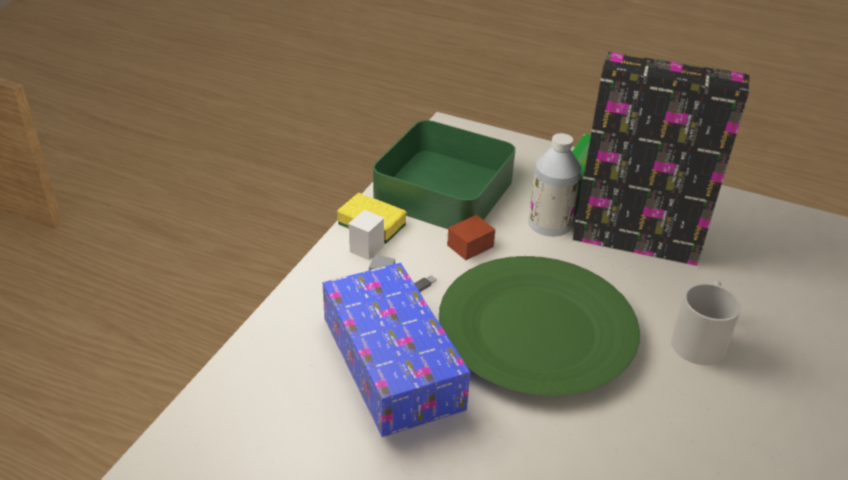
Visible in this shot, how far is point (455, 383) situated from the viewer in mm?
1001

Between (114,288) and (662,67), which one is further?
(114,288)

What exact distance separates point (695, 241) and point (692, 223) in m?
0.032

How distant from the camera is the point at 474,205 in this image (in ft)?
4.231

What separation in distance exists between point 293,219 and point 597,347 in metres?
1.574

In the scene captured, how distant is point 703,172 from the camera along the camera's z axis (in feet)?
3.866

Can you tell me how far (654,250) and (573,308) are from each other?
183 mm

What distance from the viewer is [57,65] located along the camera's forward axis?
3278 millimetres

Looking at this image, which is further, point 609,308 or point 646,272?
point 646,272

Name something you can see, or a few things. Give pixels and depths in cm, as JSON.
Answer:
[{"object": "box", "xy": [658, 155], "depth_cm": 118.4}, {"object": "block", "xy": [366, 235], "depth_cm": 123.4}]

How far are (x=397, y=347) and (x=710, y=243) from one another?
568 mm

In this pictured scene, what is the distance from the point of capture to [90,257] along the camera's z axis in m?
2.392

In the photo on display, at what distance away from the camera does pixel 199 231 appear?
2499 millimetres

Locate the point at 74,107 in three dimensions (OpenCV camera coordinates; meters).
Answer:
(-1.239, -0.470, 3.035)

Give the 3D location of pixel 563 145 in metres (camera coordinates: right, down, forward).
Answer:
(0.202, -0.137, 1.239)

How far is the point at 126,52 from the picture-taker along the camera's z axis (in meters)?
3.381

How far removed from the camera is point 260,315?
3.811 feet
